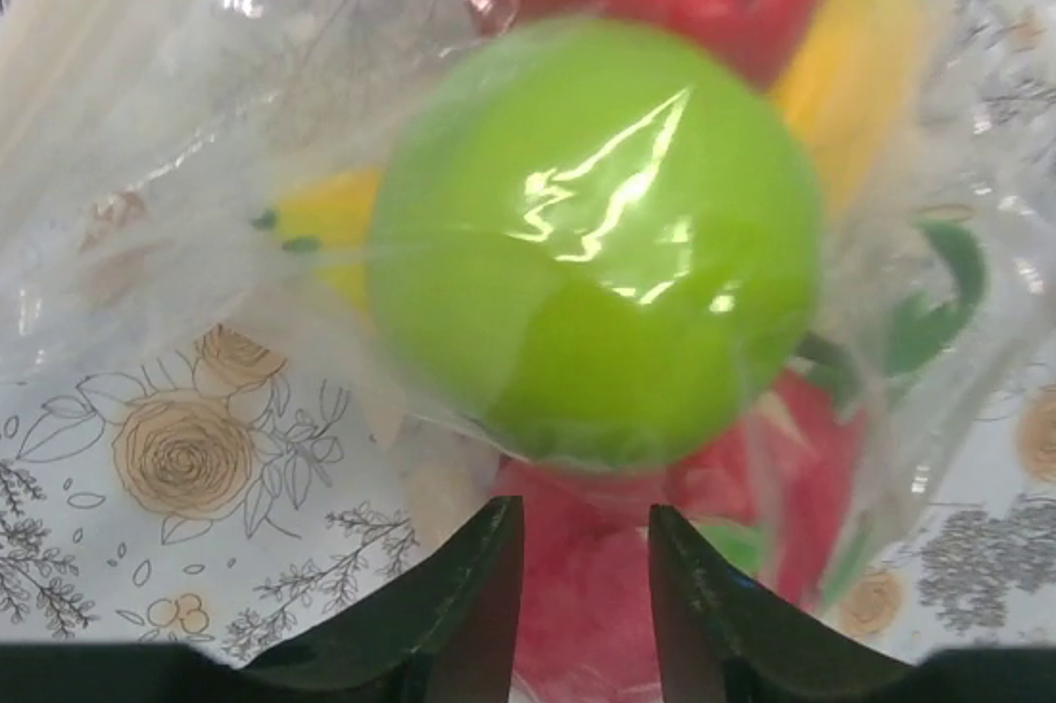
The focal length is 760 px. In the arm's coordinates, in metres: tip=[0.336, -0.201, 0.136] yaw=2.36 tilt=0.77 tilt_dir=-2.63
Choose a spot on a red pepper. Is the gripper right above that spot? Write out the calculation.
Red pepper: pixel (744, 6)
Going straight down, the gripper lands at: (503, 435)
Gap right in the picture ≈ 0.028 m
Gap up in the picture ≈ 0.095 m
Picture right, in the arm's axes = (cos(yaw), sin(yaw)) = (cos(2.36), sin(2.36)) = (-0.710, 0.704)
Picture up, in the arm's axes = (-sin(yaw), cos(yaw)) = (-0.704, -0.710)
Move = gap right × picture right + gap up × picture up = 0.028 × (-0.710, 0.704) + 0.095 × (-0.704, -0.710) = (-0.087, -0.048) m
Target = tip + move = (0.336, -0.201) + (-0.087, -0.048) = (0.249, -0.249) m
Length of the move = √((-0.087)² + (-0.048)²) = 0.099 m
Lined up (within 0.02 m)? 0.099 ≥ 0.02, so no
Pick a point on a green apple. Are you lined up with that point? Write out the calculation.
Green apple: pixel (594, 256)
Going straight down, the gripper lands at: (503, 435)
Gap right in the picture ≈ -0.008 m (as if seen from straight overhead; perspective puts the point's pixel right of the landing spot)
Gap up in the picture ≈ 0.047 m
Picture right, in the arm's axes = (cos(yaw), sin(yaw)) = (cos(2.36), sin(2.36)) = (-0.710, 0.704)
Picture up, in the arm's axes = (-sin(yaw), cos(yaw)) = (-0.704, -0.710)
Move = gap right × picture right + gap up × picture up = -0.008 × (-0.710, 0.704) + 0.047 × (-0.704, -0.710) = (-0.027, -0.039) m
Target = tip + move = (0.336, -0.201) + (-0.027, -0.039) = (0.309, -0.240) m
Length of the move = √((-0.027)² + (-0.039)²) = 0.047 m
Lined up (within 0.02 m)? 0.047 ≥ 0.02, so no
